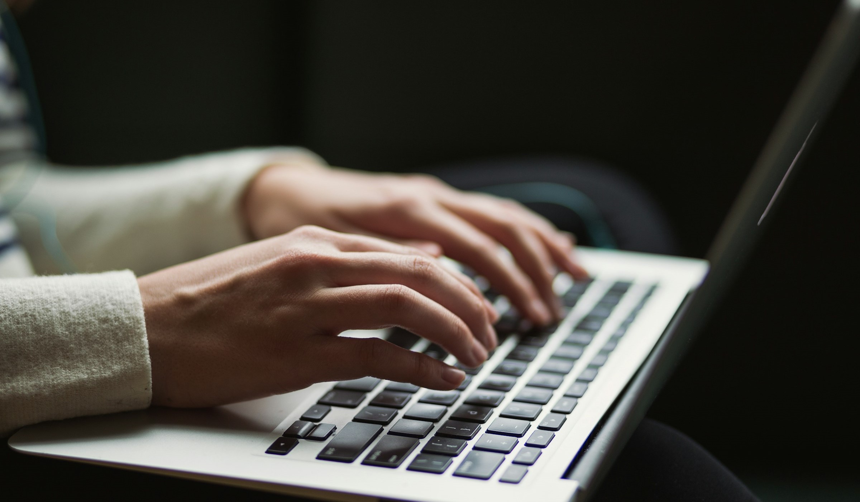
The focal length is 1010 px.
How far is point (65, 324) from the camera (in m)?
0.454
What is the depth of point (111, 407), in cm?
45.8
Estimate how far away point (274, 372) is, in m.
0.457
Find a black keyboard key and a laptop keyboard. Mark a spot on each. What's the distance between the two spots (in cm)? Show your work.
Black keyboard key: at (350, 442), depth ≈ 43.5 cm
Laptop keyboard: at (479, 405), depth ≈ 46.9 cm
Offset across the image ≈ 5.8 cm
Depth offset = 46.9 − 43.5 = 3.4 cm
Straight-line distance = √(offset across the image² + depth offset²) = √(5.8² + 3.4²) = 6.7 cm
